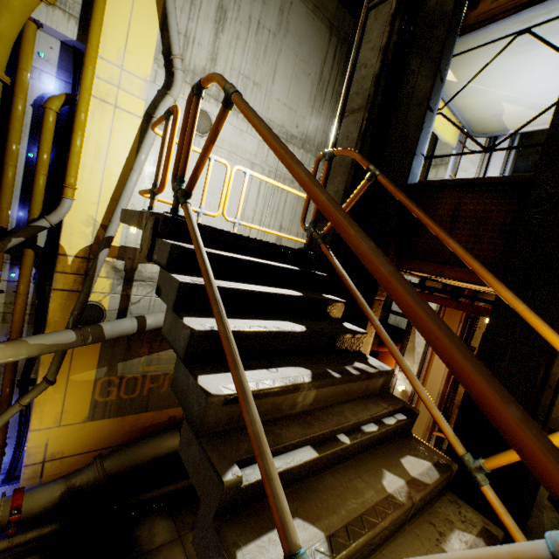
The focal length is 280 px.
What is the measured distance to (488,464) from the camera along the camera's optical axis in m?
2.01

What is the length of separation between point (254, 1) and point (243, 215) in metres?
6.55

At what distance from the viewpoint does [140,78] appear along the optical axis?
24.4ft

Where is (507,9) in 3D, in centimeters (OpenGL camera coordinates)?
(271, 322, -333)

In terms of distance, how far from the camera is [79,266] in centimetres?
754

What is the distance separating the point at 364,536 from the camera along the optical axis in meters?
1.46

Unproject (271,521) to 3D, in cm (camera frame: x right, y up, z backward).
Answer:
(-4, -123, -142)

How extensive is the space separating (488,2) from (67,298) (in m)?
10.1

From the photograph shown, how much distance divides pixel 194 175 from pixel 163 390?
9.29 metres

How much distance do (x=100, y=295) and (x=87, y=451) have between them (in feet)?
16.4

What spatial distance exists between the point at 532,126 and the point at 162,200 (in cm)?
691

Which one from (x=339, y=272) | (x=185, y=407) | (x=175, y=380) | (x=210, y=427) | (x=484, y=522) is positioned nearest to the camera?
(x=210, y=427)

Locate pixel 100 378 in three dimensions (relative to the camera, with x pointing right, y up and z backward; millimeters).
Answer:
(-5407, -3001, -8461)

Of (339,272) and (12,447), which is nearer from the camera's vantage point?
(339,272)

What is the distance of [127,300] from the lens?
27.7ft

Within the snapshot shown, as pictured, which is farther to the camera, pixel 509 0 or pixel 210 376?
pixel 509 0

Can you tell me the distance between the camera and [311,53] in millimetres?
10359

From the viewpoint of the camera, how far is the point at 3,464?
784 centimetres

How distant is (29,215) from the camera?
677 cm

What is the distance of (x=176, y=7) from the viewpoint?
7578mm

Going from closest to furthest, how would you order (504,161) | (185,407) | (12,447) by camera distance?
(185,407) < (504,161) < (12,447)

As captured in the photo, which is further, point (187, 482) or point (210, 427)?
point (187, 482)

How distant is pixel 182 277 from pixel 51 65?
8.27 m
